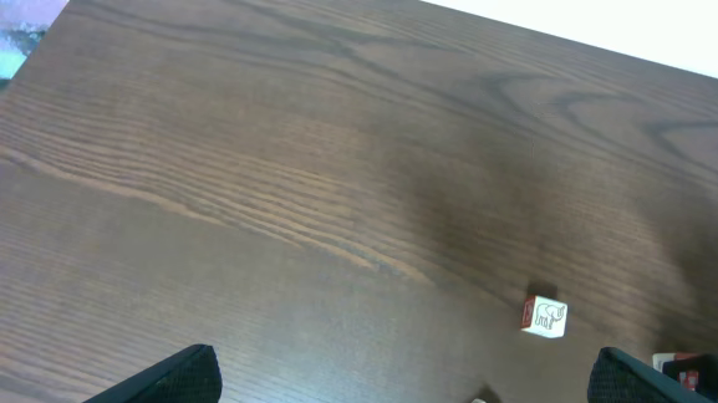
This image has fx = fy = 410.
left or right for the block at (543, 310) Right
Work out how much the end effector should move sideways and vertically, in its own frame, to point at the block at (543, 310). 0.129 meters right; 0.158 meters down
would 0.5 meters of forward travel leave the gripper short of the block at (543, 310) No
